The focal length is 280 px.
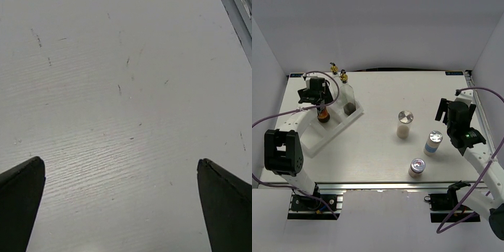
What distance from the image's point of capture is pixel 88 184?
1.121 ft

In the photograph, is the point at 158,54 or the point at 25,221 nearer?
the point at 25,221

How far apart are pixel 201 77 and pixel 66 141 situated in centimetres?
20.0

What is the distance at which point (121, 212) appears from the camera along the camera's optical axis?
0.332 meters

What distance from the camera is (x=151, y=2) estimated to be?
1.390ft

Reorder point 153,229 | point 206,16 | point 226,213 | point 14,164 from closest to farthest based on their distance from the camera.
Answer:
point 226,213, point 153,229, point 14,164, point 206,16

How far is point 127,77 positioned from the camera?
38.6 centimetres

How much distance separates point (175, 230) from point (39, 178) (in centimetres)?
23.1

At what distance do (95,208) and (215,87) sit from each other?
223 mm

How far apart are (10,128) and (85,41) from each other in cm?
15.5

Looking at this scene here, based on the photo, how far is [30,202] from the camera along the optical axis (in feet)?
0.420

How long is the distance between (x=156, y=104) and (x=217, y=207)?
0.265 metres

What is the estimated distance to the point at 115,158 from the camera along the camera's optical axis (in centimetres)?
35.2

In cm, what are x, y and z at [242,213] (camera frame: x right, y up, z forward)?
(3.8, -2.9, 9.0)

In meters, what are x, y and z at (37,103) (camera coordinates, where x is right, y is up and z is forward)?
(-0.115, 0.030, 0.372)

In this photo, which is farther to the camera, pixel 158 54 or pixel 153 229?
pixel 158 54

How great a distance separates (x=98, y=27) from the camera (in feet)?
1.340

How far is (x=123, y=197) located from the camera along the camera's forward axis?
338 mm

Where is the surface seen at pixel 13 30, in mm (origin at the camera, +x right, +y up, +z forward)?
(-159, 134, 404)

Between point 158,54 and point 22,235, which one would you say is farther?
point 158,54

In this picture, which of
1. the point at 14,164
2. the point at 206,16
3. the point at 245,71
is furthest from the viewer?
the point at 206,16

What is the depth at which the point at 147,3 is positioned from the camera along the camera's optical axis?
423 mm

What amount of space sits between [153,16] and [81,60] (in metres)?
0.124
